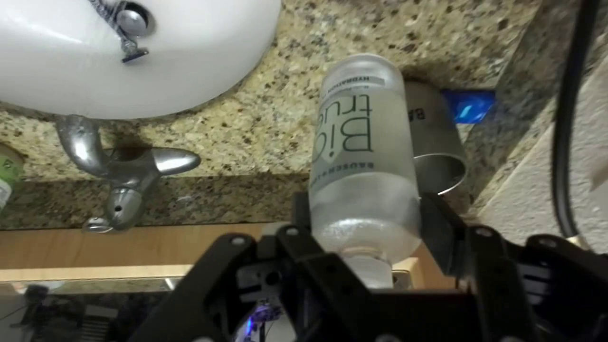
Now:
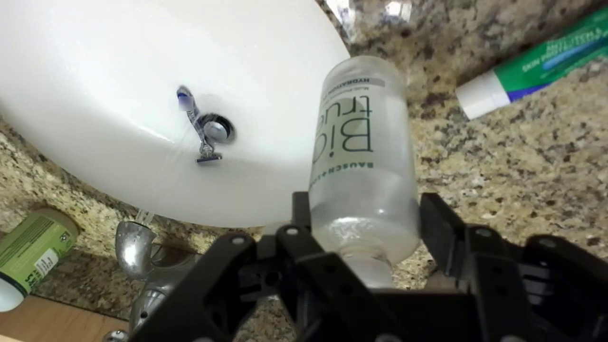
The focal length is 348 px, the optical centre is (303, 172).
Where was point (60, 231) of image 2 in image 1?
[1, 160]
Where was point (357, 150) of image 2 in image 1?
moved
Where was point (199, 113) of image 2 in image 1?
[106, 2]
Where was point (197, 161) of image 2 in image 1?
[123, 61]
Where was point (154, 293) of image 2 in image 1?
[122, 190]
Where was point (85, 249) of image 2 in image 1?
[38, 178]
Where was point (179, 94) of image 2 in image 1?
out of view
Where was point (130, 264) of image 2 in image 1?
[84, 158]
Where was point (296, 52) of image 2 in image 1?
out of view
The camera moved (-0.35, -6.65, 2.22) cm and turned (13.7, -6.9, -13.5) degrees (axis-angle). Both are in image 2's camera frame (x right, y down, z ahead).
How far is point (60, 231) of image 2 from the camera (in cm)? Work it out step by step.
Same point in image 1: (1, 160)
Lens distortion: small
Without the rotation = (1, 160) rotated by (-13.7, 6.9, 13.5) degrees = (69, 181)
Disparity in y = 181 - 231 = -50 px
Pixels from centre = 181 - 172 = 9 px
Depth = (focal length * move down - pixels from centre * move ahead) / disparity = (348 * (-6.65) - 9 * 2.22) / (-50) = (-2314.2 - 19.98) / (-50) = -2334.18 / (-50) = 46.7 cm
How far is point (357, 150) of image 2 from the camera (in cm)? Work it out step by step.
Same point in image 1: it moved, so can't triangulate
Depth by eye ~ 16.4 cm
